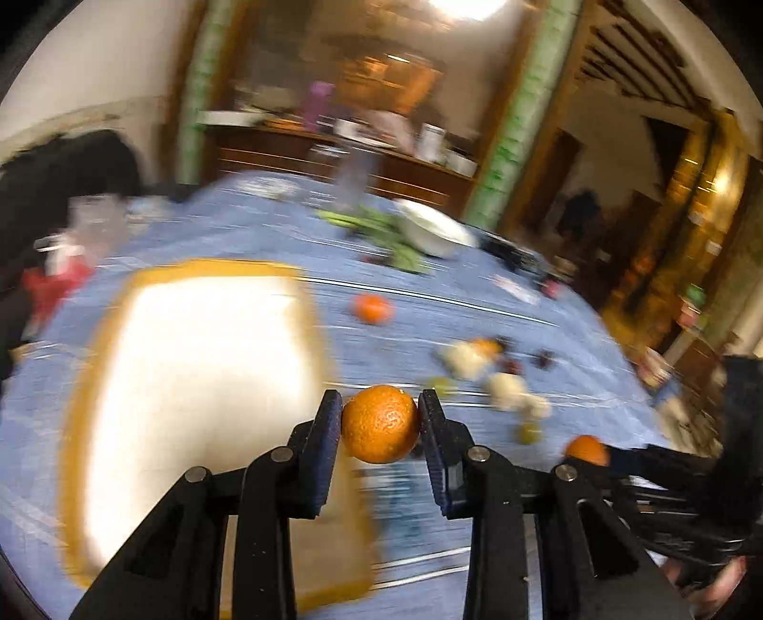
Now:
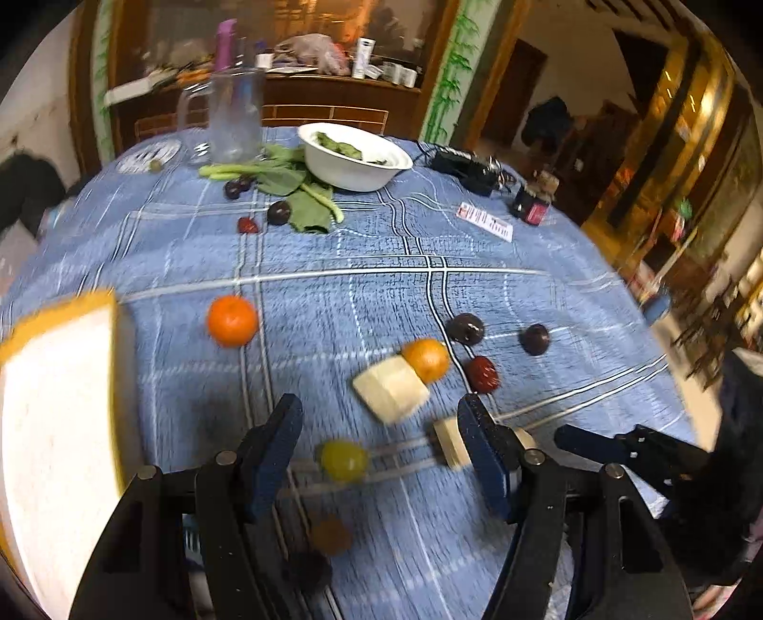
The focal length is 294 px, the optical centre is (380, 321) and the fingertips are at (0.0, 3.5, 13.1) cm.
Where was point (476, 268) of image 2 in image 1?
[511, 313]
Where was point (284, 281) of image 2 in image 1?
[396, 294]
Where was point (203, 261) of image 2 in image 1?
[341, 271]
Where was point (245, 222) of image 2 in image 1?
[363, 257]
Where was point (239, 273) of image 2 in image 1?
[367, 283]
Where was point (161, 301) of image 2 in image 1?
[314, 285]
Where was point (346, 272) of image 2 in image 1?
[432, 298]
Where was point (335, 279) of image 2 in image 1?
[425, 300]
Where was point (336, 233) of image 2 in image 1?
[423, 276]
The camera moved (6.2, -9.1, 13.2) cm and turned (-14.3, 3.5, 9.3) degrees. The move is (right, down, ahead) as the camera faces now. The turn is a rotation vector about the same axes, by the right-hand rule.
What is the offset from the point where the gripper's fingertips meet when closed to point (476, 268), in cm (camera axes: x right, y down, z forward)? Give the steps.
In image 1: (511, 313)
Lens distortion: small
Corrected for the turn = (511, 313) rotated by (14.3, -3.5, -9.3) degrees = (487, 218)
Shift in y = 218 − 268 = -50 px
Pixels from centre = 218 − 321 = -103 px
Depth = (focal length × move down − pixels from centre × move ahead) ÷ shift = (294 × (-9.1) − (-103) × 13.2) ÷ (-50) = (-2675.4 − (-1359.6)) ÷ (-50) = -1315.8 ÷ (-50) = 26.3 cm
Right of the camera ≈ 9.1 cm
Down from the camera ≈ -4.9 cm
From the fingertips = (right, down, depth) − fingertips = (9.1, -4.9, 26.3) − (0.0, 3.5, 13.1) = (9.1, -8.4, 13.2) cm
Is that point where the fingertips would close? no
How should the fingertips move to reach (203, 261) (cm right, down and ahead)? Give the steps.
In image 1: (341, 271)
Lens distortion: too large to triangulate
Estimated depth ≈ 21.0 cm
Right of the camera ≈ -14.8 cm
Down from the camera ≈ -5.0 cm
From the fingertips = (right, down, depth) − fingertips = (-14.8, -5.0, 21.0) − (0.0, 3.5, 13.1) = (-14.8, -8.5, 7.9) cm
Is that point where the fingertips would close? no
